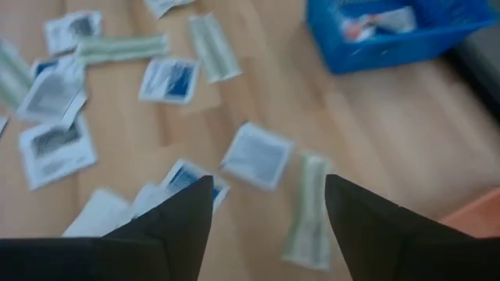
- If a sideways scanning beam hits the blue-printed packet at (170,74) after the white printed square packet at (72,27), is it travelling toward the left or right?
A: right
B: left
- A: right
- With the origin at the white printed square packet at (72,27) and x increasing to the left in the image, is the blue-printed packet at (170,74)'s x coordinate positive or negative?
A: negative
B: positive
- A: negative
